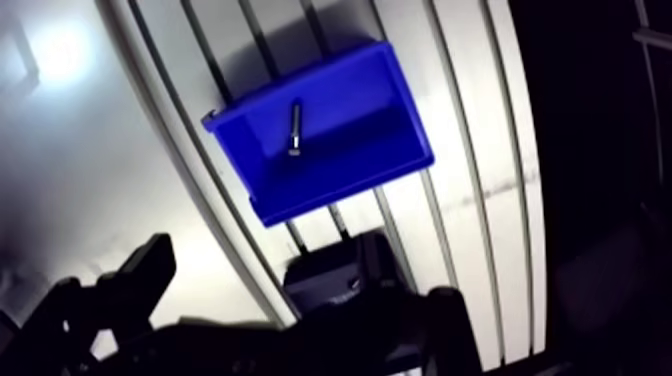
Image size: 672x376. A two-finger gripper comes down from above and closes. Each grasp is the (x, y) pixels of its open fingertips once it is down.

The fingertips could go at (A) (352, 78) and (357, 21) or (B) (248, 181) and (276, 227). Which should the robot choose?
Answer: A

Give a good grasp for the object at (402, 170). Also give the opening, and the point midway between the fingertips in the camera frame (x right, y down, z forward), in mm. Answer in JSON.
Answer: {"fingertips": [[263, 79], [274, 102]], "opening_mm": 21, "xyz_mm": [-49, -84, 290]}

